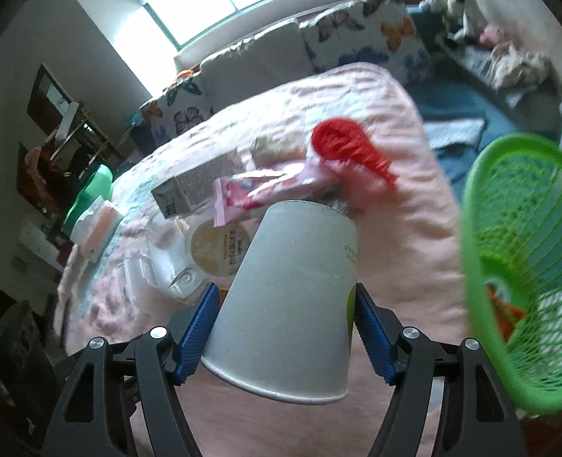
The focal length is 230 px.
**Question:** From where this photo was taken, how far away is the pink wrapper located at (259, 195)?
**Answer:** 18.8 centimetres

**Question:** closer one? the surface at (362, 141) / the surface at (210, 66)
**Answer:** the surface at (362, 141)

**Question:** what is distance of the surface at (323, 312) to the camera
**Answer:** 8.6 centimetres

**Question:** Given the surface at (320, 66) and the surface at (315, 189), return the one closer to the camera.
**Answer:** the surface at (315, 189)

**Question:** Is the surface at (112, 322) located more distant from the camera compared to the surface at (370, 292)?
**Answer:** yes

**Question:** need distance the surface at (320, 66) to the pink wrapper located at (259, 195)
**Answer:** 99.6 centimetres

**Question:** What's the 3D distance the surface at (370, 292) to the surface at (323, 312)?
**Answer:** 8.6 centimetres

